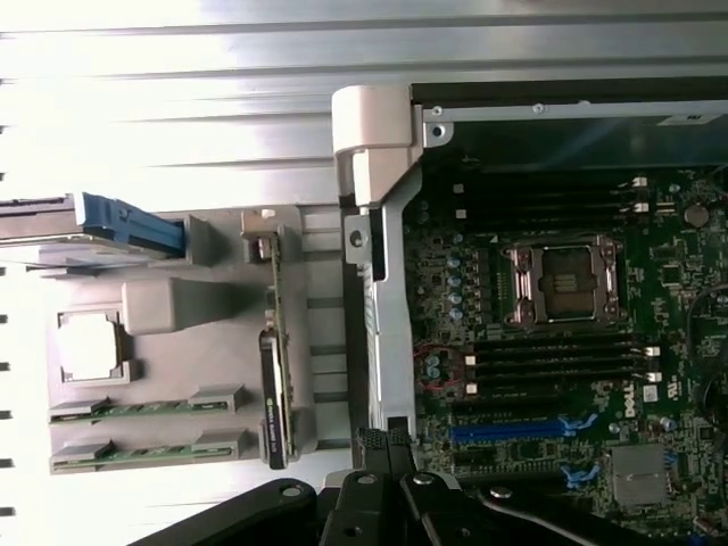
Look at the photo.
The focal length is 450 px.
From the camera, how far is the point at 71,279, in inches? 14 inches
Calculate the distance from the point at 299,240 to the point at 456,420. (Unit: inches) 8 inches
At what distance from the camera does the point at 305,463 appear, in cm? 37 centimeters
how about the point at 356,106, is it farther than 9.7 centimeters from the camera Yes
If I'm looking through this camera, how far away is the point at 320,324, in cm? 38 centimeters
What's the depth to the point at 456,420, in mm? 363 millimeters
